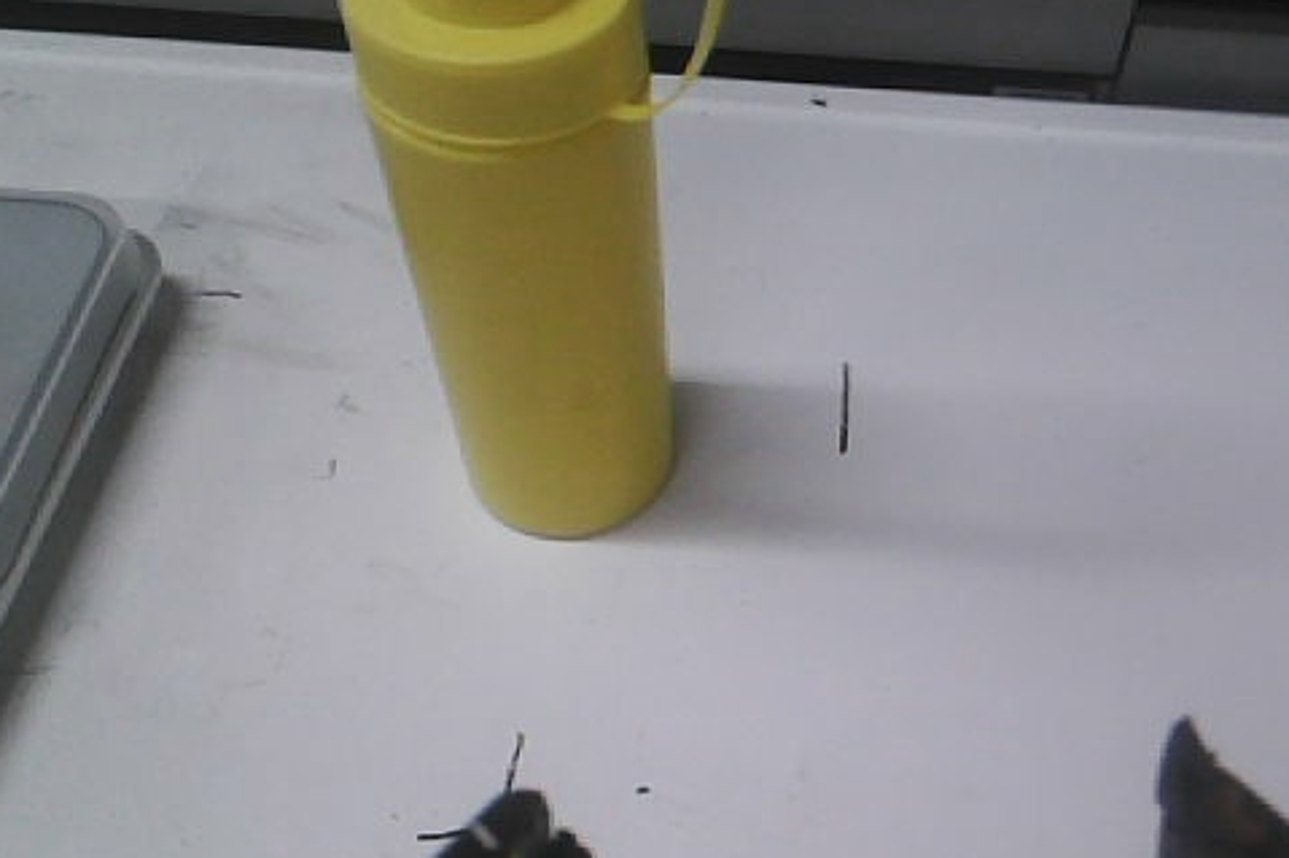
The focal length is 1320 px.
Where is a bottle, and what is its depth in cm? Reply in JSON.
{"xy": [491, 9], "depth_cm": 26.1}
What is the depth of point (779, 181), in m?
0.492
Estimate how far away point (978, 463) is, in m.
0.420
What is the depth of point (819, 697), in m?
0.367
